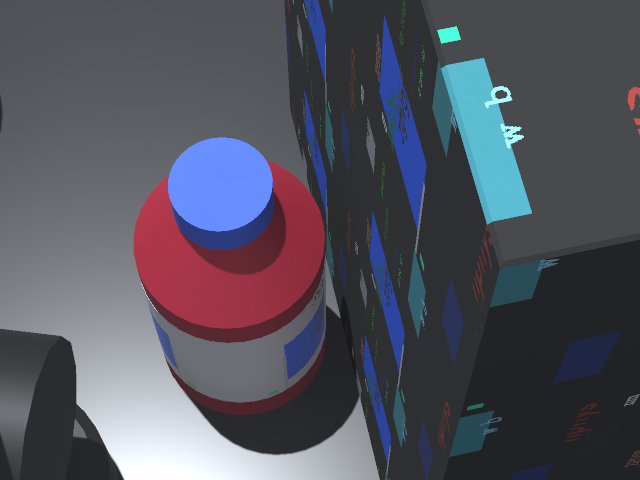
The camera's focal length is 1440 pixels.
What is the distance between the camera and the bottle seen at (234, 277)? I need it in cm. Tell me briefly.
=> Roughly 42.5 cm.
How far away from the viewer does the point at (355, 269) sit? I need it in cm. Tell me briefly.
=> Somewhere near 44.1 cm.
What's the camera's distance to the point at (256, 199)? I need it in cm. Tell me briefly.
=> Roughly 41.0 cm.
Work out how far the point at (576, 225) is from the camera's viewpoint. I need it in cm. Tell me briefly.
=> Somewhere near 22.6 cm.
How much extra distance from the camera does the point at (589, 429) have compared with the point at (427, 116)? I need it in cm. Tell me briefly.
=> Approximately 6.6 cm.
